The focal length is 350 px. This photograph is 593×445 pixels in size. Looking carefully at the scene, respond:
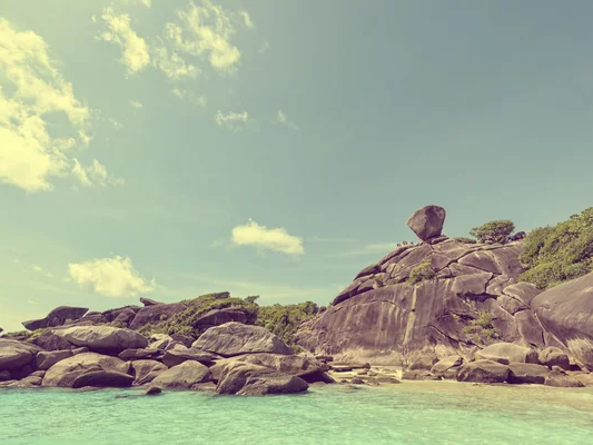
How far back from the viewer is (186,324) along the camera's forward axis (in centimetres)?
4207

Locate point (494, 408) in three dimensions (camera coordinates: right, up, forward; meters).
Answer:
(6.59, -6.22, 11.88)

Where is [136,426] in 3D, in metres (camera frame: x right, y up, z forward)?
(-4.64, -5.92, 9.92)

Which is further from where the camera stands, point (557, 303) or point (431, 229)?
point (431, 229)

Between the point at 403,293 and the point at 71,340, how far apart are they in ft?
82.8

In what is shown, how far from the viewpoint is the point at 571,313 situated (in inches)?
660

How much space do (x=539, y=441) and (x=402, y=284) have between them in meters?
23.9

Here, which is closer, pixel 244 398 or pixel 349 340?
pixel 244 398

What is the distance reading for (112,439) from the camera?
28.4ft

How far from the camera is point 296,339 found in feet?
123

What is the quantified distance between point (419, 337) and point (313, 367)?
12.3 m

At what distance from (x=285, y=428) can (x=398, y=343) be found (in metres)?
20.7

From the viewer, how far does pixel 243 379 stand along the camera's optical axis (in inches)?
601

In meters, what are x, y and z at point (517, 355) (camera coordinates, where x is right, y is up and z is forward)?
(12.46, -7.52, 20.15)

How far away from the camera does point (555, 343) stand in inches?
788

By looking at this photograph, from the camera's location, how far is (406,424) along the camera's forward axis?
33.1 ft

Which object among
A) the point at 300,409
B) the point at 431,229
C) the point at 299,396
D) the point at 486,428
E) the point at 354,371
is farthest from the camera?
the point at 431,229

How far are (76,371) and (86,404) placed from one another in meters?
5.86

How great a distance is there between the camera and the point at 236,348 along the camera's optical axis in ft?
68.0

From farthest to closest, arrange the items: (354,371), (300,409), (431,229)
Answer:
(431,229) > (354,371) > (300,409)

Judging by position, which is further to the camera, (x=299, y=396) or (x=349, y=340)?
(x=349, y=340)

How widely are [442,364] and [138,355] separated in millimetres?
17811

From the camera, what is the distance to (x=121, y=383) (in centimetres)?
1734
